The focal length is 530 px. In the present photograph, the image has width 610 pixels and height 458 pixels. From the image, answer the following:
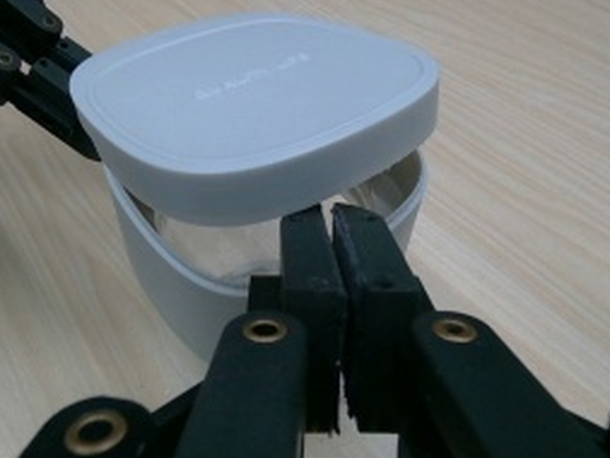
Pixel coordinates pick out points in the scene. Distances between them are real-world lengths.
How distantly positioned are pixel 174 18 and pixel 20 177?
0.172 m

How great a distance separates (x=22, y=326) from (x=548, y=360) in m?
0.214

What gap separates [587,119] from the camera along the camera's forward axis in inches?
12.50

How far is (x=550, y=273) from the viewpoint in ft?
0.800

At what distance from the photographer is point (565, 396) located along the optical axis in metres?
0.207

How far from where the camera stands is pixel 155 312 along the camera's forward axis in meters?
0.218

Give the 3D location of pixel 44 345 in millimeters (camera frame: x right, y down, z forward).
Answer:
(-104, 47, 205)

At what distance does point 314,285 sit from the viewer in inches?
2.99

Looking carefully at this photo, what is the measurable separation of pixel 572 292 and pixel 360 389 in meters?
0.194

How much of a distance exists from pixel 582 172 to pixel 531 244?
0.066 meters

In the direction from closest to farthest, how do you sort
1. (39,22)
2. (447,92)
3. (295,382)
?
(295,382) → (39,22) → (447,92)

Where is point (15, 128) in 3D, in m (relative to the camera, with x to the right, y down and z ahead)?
(-0.163, -0.056, 0.285)

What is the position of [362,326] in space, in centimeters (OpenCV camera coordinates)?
(0.8, 1.4, 7.7)

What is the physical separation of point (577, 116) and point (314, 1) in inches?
7.99

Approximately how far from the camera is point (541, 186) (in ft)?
0.915

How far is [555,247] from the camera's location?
25.3cm

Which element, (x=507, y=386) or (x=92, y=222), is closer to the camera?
(x=507, y=386)

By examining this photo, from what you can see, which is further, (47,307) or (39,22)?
(47,307)

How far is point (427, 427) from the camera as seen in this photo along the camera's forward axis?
0.070 meters

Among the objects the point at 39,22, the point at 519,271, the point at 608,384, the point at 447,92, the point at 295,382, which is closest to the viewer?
the point at 295,382

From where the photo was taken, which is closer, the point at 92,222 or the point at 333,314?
the point at 333,314

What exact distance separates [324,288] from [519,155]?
251 mm

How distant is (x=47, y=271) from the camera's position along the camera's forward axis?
0.228m
